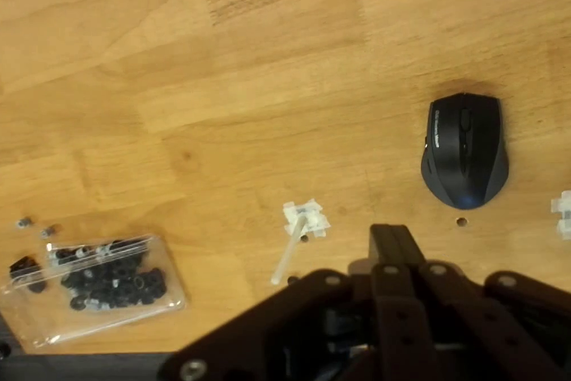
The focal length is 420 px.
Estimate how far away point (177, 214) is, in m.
0.475
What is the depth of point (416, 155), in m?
0.377
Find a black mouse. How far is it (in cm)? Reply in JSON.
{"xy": [464, 165], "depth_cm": 33.8}
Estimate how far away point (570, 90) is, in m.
0.326
